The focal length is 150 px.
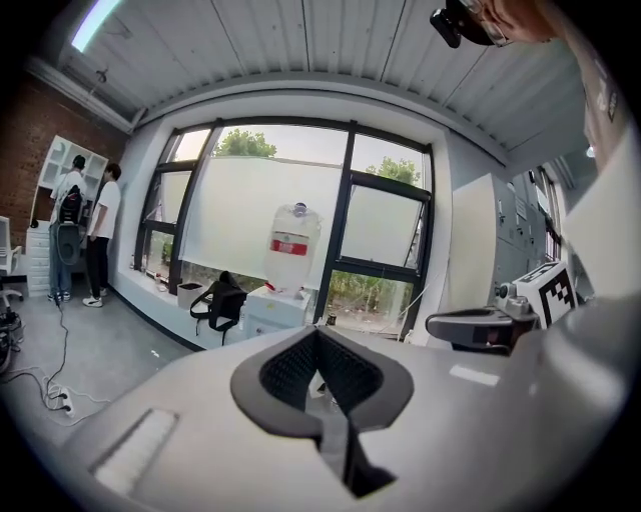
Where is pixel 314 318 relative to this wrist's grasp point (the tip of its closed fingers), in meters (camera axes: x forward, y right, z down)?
(1.188, -0.036, 0.523)

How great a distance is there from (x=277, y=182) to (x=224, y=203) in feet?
2.027

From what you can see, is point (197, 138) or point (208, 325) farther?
point (197, 138)

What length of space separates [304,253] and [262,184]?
1.085 meters

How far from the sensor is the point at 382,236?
1.436 m

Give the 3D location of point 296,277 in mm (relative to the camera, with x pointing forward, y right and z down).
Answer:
(760, -108, 117)

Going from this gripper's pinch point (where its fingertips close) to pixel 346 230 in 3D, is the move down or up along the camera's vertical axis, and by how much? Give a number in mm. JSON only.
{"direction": "up", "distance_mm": 286}

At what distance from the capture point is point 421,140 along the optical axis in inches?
51.62

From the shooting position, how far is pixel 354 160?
141.4 centimetres

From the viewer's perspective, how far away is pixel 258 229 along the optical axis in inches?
55.54

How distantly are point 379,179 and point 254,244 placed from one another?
1367 millimetres

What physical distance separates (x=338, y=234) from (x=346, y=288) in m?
0.536

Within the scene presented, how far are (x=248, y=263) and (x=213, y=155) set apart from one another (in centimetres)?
143.9

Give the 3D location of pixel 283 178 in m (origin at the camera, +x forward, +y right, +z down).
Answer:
(1.408, -0.342, -0.767)

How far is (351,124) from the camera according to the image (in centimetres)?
133.7

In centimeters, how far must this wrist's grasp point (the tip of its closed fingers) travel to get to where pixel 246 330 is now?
78.9

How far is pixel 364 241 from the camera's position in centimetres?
143.6

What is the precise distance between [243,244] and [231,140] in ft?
4.394

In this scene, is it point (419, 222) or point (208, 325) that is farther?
point (419, 222)

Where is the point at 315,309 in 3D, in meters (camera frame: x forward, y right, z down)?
(1.296, -0.019, 0.489)

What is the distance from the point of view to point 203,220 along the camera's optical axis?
4.691 feet

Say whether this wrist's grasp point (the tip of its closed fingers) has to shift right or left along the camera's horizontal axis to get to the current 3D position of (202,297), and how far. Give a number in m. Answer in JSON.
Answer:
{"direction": "left", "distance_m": 0.965}

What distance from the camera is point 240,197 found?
1.418 m

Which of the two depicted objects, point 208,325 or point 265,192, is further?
point 265,192

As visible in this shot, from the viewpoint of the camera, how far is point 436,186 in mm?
1268
